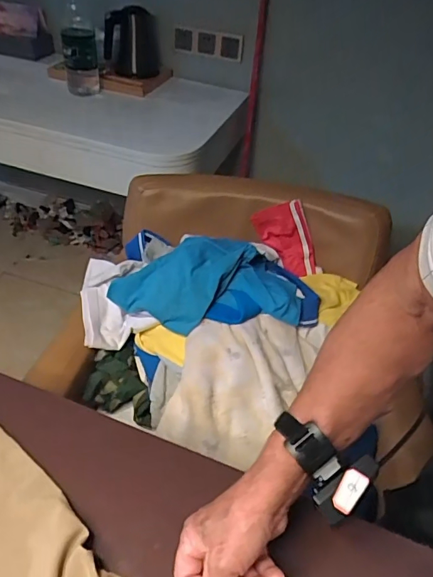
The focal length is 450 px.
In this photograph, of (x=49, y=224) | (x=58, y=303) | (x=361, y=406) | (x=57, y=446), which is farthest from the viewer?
(x=49, y=224)

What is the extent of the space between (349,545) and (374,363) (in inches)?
8.37

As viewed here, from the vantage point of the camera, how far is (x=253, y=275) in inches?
35.23

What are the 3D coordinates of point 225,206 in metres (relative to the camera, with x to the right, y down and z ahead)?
(0.021, -0.189, 1.031)

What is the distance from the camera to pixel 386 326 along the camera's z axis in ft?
1.38

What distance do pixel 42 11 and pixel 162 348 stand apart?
1369mm

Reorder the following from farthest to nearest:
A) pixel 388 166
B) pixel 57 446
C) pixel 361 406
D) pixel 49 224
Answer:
pixel 49 224, pixel 388 166, pixel 57 446, pixel 361 406

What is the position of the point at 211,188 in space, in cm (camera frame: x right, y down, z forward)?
(-1.2, -22.2, 100.0)

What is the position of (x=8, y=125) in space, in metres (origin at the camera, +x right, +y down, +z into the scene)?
(-0.601, -0.472, 1.303)

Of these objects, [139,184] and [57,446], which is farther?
[139,184]

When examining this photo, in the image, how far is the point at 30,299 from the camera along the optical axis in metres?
1.84

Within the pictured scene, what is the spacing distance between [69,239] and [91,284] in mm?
1297

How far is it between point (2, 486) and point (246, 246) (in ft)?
1.91

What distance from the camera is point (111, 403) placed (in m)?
0.86

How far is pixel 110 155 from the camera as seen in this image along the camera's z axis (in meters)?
1.25

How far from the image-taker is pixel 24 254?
205.9 cm

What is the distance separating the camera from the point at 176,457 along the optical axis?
543 millimetres

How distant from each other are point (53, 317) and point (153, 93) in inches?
37.22

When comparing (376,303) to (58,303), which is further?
(58,303)

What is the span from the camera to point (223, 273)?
2.819 ft

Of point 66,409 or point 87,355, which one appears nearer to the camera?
point 66,409

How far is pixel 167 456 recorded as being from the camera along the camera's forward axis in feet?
1.78

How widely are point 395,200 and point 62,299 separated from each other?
1.36 m
